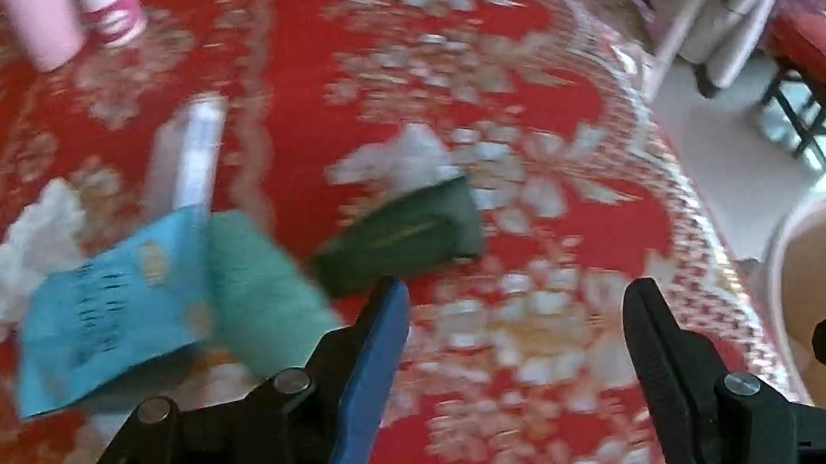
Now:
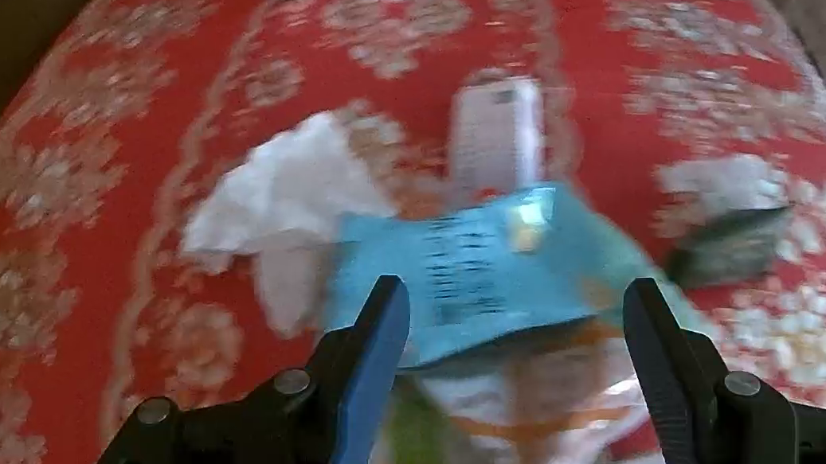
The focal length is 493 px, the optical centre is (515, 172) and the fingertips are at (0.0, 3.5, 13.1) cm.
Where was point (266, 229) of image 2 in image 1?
[16, 297]
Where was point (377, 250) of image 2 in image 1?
[51, 303]
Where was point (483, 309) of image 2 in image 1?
[106, 347]
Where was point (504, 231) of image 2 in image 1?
[137, 267]
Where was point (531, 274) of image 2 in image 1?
[155, 306]
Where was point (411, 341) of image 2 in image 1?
[63, 385]
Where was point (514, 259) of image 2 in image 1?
[147, 293]
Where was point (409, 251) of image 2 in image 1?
[68, 300]
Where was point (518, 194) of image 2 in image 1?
[147, 228]
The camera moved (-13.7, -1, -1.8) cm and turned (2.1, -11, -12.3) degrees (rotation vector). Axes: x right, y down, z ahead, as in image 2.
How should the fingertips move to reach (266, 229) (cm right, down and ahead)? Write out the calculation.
In image 1: (16, 297)
Lens distortion: too large to triangulate
Depth by eye ≈ 24.1 cm
Right of the camera ≈ -13.5 cm
Down from the camera ≈ 3.1 cm
From the fingertips = (right, down, depth) - fingertips = (-13.5, 3.1, 24.1) - (0.0, 3.5, 13.1) = (-13.5, -0.4, 11.0) cm
Between the fingers? no
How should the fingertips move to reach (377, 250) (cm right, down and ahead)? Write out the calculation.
In image 1: (51, 303)
Lens distortion: too large to triangulate
Depth by eye ≈ 19.6 cm
Right of the camera ≈ -5.7 cm
Down from the camera ≈ 3.2 cm
From the fingertips = (right, down, depth) - fingertips = (-5.7, 3.2, 19.6) - (0.0, 3.5, 13.1) = (-5.7, -0.3, 6.5) cm
Between the fingers? no
